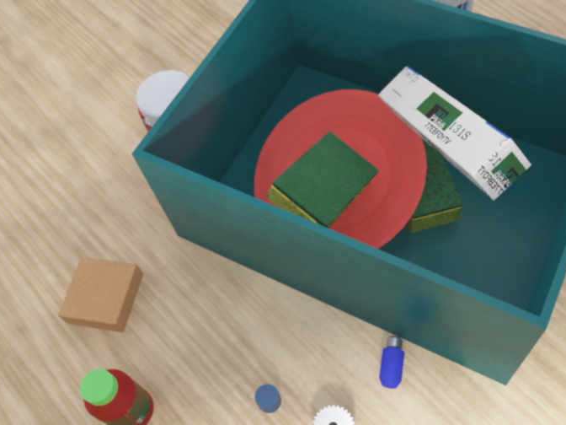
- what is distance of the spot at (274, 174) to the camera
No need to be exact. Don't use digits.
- seven hundred sixty-three millimetres
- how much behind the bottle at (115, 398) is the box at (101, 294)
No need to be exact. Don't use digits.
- one hundred sixteen millimetres
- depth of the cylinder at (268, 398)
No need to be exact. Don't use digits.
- six hundred thirty-four millimetres
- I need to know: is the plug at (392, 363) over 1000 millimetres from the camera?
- no
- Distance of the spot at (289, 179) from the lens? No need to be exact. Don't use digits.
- six hundred fifty-two millimetres
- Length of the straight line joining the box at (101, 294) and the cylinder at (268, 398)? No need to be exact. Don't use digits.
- two hundred nineteen millimetres
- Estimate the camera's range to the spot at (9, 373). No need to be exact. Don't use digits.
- seven hundred three millimetres
